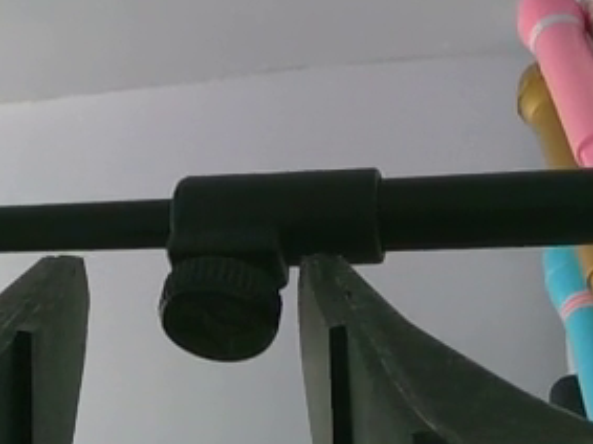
Q: Along the image's horizontal, which way should someone push the round knob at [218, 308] to move it toward the pink cylinder at [550, 21], right or left?
A: right
Q: Suppose the round knob is dragged straight away from the pink cylinder at [550, 21]. Which way does it move in the camera's view, right or left?
A: left
Q: A caption banner slides in from one edge of the photo. From which edge, bottom or top, must it come to cover the pink cylinder at [550, 21] before the round knob?
A: top
Q: Suppose someone stood far beyond both objects, looking straight back toward the camera. Which would be farther from them, the round knob or the pink cylinder at [550, 21]?
A: the round knob
